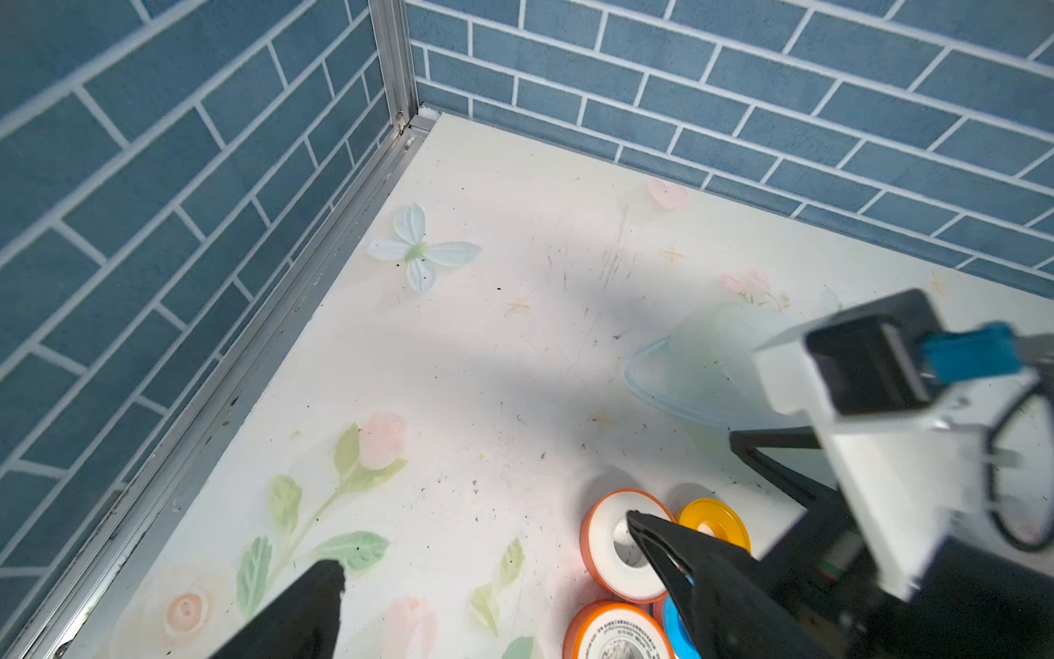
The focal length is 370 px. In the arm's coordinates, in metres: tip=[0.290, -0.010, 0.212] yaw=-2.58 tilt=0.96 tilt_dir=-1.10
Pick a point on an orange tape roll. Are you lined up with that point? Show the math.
Orange tape roll: pixel (612, 557)
Where the gripper would land if it went straight down: (481, 562)
Error right in the picture ≈ 0.094 m
Error up in the picture ≈ 0.002 m
Picture right, in the arm's axes = (cos(yaw), sin(yaw)) = (cos(-2.58), sin(-2.58)) = (-0.846, -0.533)
Picture up, in the arm's axes = (-sin(yaw), cos(yaw)) = (0.533, -0.846)
Move = error right × picture right + error up × picture up = 0.094 × (-0.846, -0.533) + 0.002 × (0.533, -0.846) = (-0.078, -0.052) m
Goal = tip + move = (0.290, -0.010) + (-0.078, -0.052) = (0.212, -0.062) m
Distance to move = √((-0.078)² + (-0.052)²) = 0.094 m
Lined up (within 0.02 m)? 0.094 ≥ 0.02, so no
